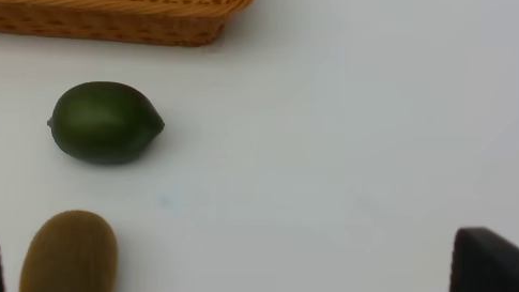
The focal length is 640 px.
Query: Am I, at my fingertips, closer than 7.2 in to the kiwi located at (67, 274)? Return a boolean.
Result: False
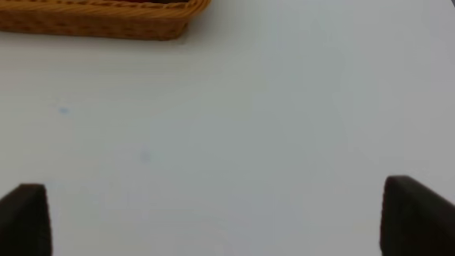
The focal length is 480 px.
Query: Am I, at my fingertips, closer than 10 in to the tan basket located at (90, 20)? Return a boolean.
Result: False
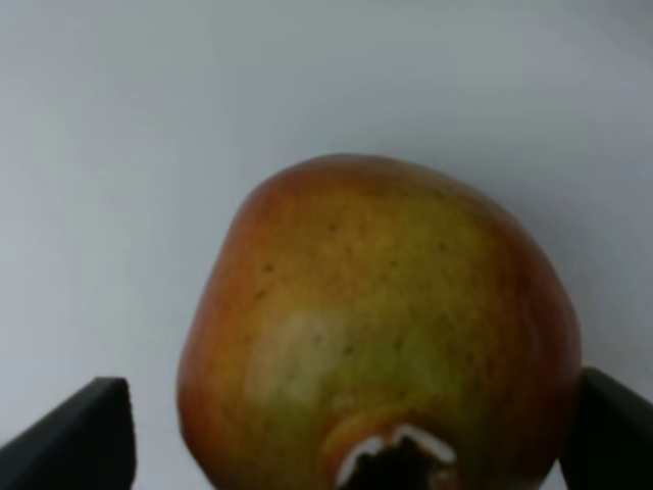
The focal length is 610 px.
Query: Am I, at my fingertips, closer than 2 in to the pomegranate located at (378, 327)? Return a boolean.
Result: True
